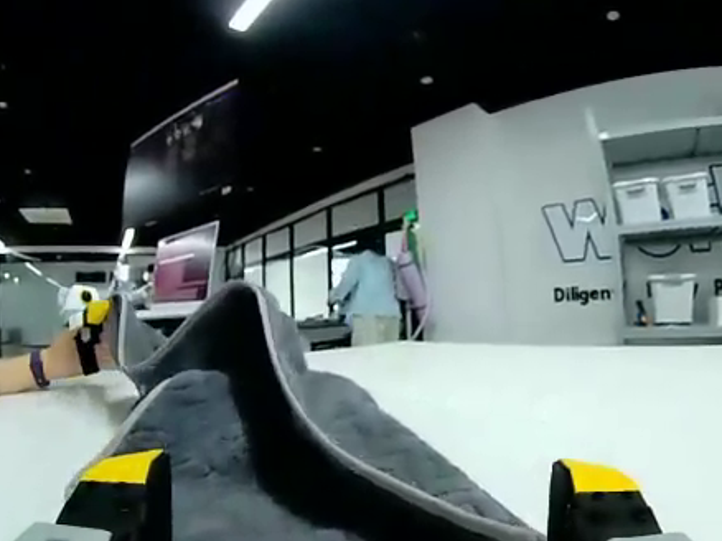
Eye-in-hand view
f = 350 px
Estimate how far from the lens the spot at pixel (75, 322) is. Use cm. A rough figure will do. 40cm
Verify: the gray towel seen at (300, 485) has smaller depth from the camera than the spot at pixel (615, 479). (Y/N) N
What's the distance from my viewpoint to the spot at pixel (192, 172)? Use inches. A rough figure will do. 34in
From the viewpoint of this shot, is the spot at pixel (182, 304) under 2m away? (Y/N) Y
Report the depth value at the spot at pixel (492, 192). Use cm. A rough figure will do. 266cm
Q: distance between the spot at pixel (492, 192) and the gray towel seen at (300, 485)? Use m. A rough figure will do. 2.83m
